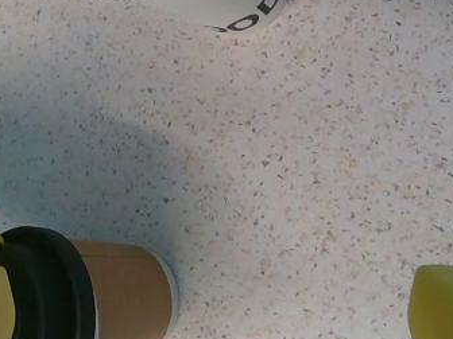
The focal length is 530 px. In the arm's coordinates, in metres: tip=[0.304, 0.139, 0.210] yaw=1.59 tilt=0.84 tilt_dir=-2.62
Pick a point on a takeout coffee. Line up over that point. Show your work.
Takeout coffee: at (122, 303)
Going straight down, the gripper lands at: (399, 251)
Error right in the picture ~ -0.122 m
Error up in the picture ~ -0.024 m
Picture right, in the arm's axes = (cos(yaw), sin(yaw)) = (cos(1.59), sin(1.59)) = (-0.019, 1.000)
Picture up, in the arm's axes = (-sin(yaw), cos(yaw)) = (-1.000, -0.019)
Move = error right * picture right + error up * picture up = -0.122 * (-0.019, 1.000) + (-0.024) * (-1.000, -0.019) = (0.026, -0.122) m
Goal = tip + move = (0.304, 0.139) + (0.026, -0.122) = (0.330, 0.017) m
Length of the move = sqrt(0.026**2 + (-0.122)**2) = 0.125 m
Already lined up (within 0.02 m)? 0.125 >= 0.02, so no
